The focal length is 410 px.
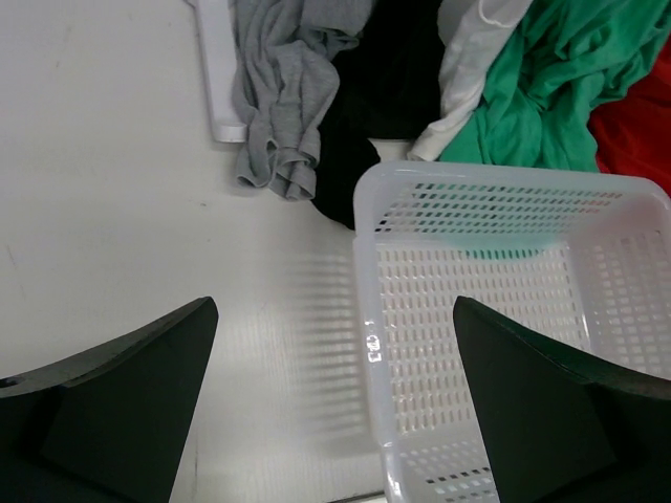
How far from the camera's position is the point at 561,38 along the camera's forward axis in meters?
0.399

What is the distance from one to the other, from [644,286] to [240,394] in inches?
16.41

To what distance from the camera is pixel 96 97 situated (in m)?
0.365

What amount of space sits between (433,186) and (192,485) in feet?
1.007

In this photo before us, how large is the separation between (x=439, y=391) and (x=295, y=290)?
171 mm

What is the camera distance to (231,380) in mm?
343

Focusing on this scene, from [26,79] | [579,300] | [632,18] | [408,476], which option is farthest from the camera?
[579,300]

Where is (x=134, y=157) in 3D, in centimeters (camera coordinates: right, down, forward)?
(-18.1, -8.9, 36.3)

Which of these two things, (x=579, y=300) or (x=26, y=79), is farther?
(x=579, y=300)

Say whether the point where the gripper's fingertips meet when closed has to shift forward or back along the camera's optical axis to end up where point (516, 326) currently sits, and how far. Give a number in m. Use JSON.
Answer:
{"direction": "back", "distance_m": 0.039}

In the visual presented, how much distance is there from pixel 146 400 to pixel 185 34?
414mm

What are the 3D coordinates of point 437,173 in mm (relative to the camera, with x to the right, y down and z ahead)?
(80, -68, 331)

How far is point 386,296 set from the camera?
404 millimetres

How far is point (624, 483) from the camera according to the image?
6.5cm

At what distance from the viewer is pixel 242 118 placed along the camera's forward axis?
37.3 centimetres

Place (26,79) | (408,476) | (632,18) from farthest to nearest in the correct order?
(632,18) > (26,79) > (408,476)

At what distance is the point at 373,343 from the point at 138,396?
0.657ft

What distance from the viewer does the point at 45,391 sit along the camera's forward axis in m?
0.066

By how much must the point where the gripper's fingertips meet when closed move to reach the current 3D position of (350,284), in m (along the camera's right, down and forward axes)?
(0.014, 0.008, 0.247)

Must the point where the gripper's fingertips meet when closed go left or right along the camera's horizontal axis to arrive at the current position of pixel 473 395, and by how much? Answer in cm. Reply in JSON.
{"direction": "right", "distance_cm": 4.5}

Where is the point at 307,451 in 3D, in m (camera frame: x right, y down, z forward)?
(-0.026, 0.164, 0.348)

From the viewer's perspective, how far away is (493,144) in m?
0.449

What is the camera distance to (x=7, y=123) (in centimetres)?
33.9

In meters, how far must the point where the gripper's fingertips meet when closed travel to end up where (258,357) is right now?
0.227

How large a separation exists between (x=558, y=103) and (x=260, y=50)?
32.6cm

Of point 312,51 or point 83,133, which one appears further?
point 312,51

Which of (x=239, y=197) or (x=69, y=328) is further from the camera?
(x=239, y=197)
